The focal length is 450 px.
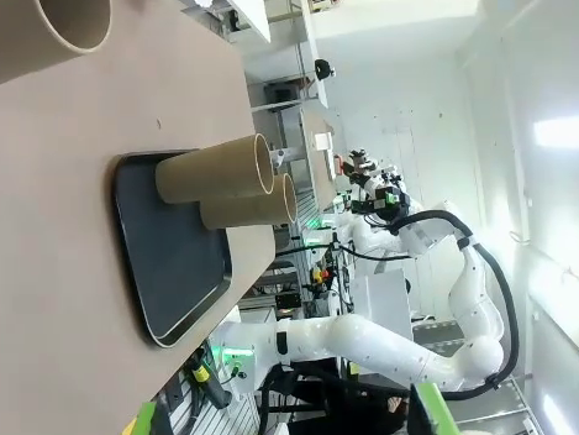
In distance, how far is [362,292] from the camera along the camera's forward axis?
270.3cm

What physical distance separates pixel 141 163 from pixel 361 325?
658 millimetres

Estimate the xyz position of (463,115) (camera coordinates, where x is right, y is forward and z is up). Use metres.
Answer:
(2.106, 5.085, 1.255)

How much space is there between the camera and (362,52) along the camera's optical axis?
14.925 feet

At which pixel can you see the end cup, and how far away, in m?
(257, 213), 0.741 m

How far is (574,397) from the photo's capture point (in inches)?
116.08

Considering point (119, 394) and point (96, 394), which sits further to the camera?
point (119, 394)

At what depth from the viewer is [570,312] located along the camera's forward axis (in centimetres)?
303.0

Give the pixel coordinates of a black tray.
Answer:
[166,278]

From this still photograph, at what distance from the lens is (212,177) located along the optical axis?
0.595 m

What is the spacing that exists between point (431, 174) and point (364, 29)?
6.861 feet

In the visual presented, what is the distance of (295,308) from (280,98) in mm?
2911

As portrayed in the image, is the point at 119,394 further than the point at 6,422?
Yes

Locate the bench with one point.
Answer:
(10,333)

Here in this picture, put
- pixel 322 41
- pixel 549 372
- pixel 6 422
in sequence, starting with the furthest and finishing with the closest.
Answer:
1. pixel 322 41
2. pixel 549 372
3. pixel 6 422

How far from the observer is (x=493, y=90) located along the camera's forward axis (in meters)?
4.245

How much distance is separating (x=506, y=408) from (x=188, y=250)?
14.453ft

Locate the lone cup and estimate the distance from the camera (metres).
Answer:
(10, 31), 0.206 metres

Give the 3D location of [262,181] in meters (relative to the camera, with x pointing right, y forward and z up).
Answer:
(-0.039, 0.649, 0.053)

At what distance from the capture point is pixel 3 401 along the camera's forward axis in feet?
0.970

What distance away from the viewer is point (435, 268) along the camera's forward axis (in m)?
5.130
